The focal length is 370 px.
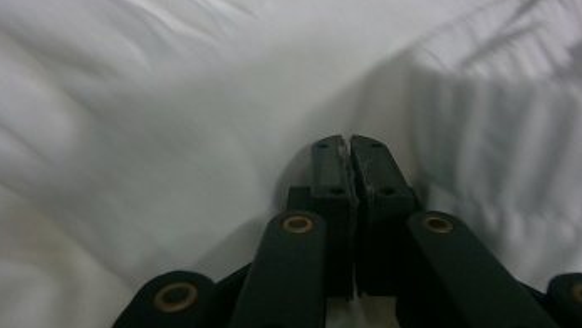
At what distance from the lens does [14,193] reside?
0.12 meters

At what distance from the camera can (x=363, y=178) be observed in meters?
0.09

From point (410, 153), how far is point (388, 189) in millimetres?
73

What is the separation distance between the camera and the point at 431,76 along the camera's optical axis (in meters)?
0.15

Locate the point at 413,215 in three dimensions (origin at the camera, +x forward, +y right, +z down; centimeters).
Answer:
(7.6, 2.6, 1.1)

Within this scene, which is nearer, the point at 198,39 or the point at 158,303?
the point at 158,303

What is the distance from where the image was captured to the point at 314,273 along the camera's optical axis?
6.1cm

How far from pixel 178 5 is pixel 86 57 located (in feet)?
0.14

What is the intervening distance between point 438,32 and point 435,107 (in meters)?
0.04

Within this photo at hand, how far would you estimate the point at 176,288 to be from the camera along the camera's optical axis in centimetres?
6.3

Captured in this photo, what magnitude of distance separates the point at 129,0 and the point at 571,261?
201 millimetres

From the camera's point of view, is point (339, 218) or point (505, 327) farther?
point (339, 218)

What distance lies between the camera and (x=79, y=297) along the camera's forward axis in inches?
4.43

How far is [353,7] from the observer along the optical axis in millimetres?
168

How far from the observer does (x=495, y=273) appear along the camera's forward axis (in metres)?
0.06

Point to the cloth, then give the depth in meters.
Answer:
(165, 81), 0.143 meters

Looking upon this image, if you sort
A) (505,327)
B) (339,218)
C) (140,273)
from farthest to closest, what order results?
(140,273)
(339,218)
(505,327)

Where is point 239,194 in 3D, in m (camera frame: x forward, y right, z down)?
(0.132, -0.018, 0.011)
